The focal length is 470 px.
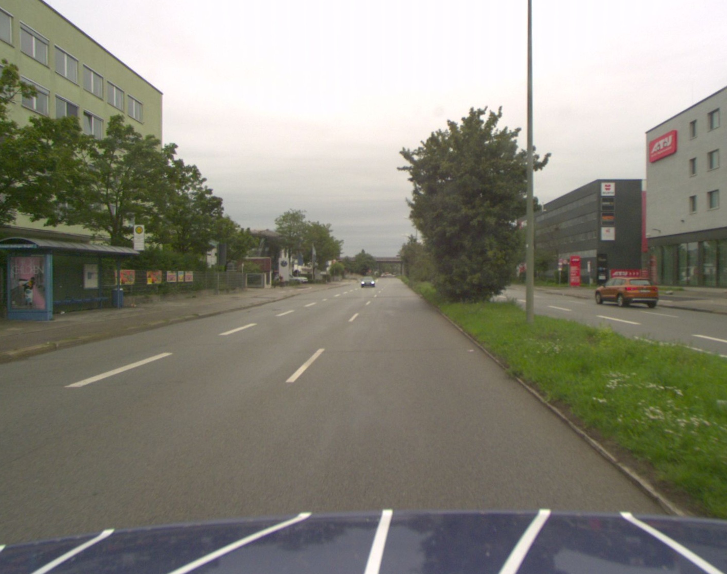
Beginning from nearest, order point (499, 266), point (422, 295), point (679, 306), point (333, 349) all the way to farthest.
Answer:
1. point (333, 349)
2. point (499, 266)
3. point (679, 306)
4. point (422, 295)

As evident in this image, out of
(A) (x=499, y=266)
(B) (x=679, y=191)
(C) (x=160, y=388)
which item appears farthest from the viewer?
(B) (x=679, y=191)

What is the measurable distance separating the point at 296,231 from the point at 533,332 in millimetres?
59492

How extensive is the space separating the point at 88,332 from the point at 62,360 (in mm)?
4026

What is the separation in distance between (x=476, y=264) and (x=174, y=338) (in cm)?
1099

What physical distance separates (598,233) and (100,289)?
49933mm

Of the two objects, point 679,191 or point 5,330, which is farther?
point 679,191

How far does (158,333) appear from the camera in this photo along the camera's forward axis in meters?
15.2

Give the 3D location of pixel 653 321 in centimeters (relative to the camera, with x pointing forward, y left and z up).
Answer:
(1656, -1072, -126)

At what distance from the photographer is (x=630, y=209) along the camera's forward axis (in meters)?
51.4

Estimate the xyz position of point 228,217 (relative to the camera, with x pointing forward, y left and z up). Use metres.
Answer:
(40.80, 11.52, 6.01)

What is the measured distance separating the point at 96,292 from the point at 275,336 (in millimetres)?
11222

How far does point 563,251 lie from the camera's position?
57.2 meters

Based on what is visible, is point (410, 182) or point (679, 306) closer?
point (410, 182)

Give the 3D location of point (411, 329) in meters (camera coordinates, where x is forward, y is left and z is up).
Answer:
(13.79, -1.47, -1.25)

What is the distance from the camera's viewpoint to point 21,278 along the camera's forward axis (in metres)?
15.6

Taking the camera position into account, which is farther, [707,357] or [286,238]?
[286,238]

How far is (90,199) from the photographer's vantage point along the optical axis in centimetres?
2112

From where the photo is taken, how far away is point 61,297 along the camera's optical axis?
18.1 metres

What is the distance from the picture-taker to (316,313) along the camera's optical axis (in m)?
20.5

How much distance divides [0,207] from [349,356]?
523 inches

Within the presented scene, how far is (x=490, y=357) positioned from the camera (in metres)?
8.15

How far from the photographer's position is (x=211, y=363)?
948 cm
